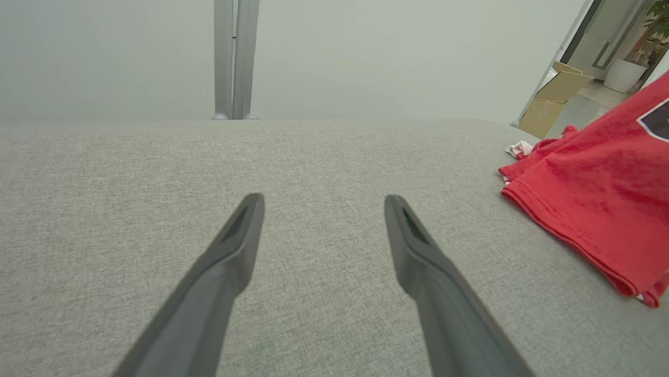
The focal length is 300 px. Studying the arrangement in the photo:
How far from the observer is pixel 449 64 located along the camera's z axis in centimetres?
81.8

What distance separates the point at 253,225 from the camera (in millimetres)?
90

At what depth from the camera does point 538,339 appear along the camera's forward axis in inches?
7.53

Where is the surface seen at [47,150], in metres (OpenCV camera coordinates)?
(-0.237, -0.031, 0.224)

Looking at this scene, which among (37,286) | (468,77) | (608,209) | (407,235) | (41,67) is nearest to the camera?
(407,235)

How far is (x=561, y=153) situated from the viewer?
33.4 centimetres

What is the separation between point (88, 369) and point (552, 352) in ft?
0.83

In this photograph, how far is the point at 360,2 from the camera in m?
0.61

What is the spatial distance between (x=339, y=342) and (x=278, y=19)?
589 millimetres

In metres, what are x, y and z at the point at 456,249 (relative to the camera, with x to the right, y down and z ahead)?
(0.095, 0.047, 0.235)

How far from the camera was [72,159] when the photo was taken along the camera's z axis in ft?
0.73

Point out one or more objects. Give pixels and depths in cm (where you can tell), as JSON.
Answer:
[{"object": "potted plant", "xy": [668, 7]}, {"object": "plain pale wall", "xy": [75, 38], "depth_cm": 44.1}]

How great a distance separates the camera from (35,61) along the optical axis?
0.43m

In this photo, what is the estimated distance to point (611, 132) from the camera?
1.006ft

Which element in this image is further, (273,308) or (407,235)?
(273,308)

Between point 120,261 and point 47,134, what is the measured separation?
0.18m

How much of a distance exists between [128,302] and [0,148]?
0.20 metres

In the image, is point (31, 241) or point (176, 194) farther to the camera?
point (176, 194)
